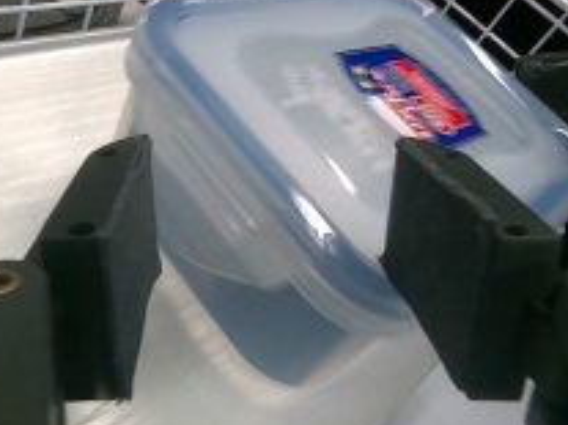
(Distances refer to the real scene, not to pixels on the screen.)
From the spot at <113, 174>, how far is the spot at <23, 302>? 34 mm
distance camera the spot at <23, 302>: 69 mm
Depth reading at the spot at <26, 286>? 72 mm
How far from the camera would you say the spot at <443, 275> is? 93 mm
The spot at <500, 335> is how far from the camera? 85 mm
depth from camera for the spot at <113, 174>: 98 mm
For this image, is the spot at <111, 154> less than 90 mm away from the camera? no
